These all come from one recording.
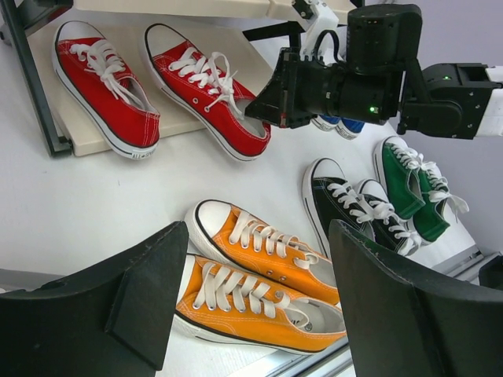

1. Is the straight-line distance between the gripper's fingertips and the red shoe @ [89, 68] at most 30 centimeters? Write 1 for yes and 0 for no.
0
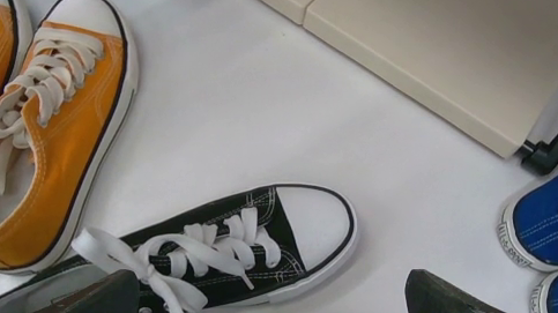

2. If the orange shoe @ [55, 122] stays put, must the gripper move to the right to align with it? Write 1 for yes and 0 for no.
0
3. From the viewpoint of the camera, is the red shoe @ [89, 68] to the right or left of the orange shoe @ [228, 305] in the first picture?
Left
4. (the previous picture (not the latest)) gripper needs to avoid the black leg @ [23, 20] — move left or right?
Right
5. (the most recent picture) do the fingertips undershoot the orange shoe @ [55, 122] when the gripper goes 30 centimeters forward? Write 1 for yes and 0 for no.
0
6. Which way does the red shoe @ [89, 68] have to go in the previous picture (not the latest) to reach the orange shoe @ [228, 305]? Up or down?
Down
